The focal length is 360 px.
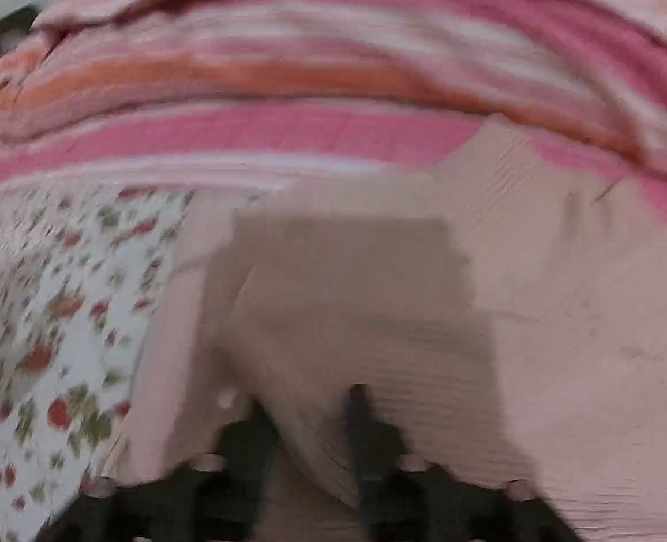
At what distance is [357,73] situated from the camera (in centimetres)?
22.5

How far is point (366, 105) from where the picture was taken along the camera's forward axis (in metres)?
0.25

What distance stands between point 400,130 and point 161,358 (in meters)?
0.21

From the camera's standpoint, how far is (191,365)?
4.85 inches

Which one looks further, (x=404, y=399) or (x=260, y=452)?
(x=404, y=399)

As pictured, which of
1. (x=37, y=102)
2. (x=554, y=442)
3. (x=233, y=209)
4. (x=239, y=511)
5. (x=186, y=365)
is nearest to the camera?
(x=239, y=511)

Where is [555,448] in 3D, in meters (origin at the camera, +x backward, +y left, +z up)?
(-0.089, -0.074, -0.055)

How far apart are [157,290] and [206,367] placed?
0.08m

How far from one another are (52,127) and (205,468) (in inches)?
20.56

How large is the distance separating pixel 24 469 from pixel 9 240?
24.5 cm

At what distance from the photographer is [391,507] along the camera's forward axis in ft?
0.20

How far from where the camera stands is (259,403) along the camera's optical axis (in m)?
0.10

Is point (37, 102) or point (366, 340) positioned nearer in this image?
point (366, 340)

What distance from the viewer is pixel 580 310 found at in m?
0.13

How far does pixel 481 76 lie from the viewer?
0.20 metres

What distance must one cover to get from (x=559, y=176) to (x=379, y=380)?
0.15 metres

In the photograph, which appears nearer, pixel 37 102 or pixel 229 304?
pixel 229 304

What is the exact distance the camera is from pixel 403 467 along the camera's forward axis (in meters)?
0.07

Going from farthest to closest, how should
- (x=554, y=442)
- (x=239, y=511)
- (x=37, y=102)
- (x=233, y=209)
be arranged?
1. (x=37, y=102)
2. (x=233, y=209)
3. (x=554, y=442)
4. (x=239, y=511)

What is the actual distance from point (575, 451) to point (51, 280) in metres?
0.30

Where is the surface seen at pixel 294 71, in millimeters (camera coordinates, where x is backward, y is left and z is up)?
(-235, 26, 150)

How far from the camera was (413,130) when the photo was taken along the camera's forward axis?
23.2 cm

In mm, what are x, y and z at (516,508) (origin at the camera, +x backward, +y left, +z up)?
(-55, -40, -48)
